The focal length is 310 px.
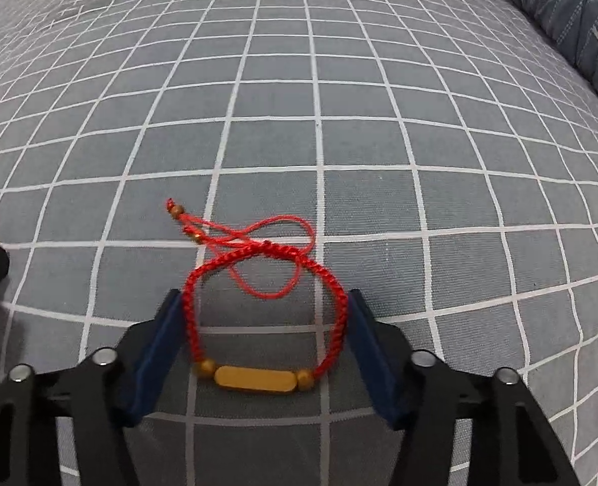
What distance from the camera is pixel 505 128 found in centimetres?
17.5

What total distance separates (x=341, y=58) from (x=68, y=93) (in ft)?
0.69

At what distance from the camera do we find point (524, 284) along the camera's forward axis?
0.415ft

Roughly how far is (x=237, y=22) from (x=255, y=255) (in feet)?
0.73

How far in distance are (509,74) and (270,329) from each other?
1.010 feet

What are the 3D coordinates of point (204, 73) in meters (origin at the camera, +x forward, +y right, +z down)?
(0.178, -0.062, -0.113)

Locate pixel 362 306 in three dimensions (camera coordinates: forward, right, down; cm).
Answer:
(10.4, 2.2, 2.2)

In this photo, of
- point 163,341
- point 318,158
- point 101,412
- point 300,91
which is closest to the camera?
point 101,412

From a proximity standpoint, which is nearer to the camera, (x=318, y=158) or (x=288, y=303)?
(x=288, y=303)

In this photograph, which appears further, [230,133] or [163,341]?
[230,133]

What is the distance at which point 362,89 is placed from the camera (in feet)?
0.58

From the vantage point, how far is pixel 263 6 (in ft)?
0.78

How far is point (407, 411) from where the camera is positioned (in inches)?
2.55

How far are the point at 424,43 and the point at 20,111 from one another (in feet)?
1.18

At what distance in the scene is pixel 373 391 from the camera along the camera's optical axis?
0.265 ft

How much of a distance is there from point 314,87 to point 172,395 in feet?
0.59

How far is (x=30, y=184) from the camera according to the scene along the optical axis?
13.2 centimetres

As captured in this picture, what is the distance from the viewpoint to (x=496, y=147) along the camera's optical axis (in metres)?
0.16

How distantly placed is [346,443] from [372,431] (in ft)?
0.04

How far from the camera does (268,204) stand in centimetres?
13.5

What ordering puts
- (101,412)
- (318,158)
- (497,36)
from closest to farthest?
(101,412)
(318,158)
(497,36)

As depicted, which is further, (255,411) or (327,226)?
(327,226)

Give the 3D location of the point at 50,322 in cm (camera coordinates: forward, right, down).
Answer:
(10.3, -11.0, 3.9)
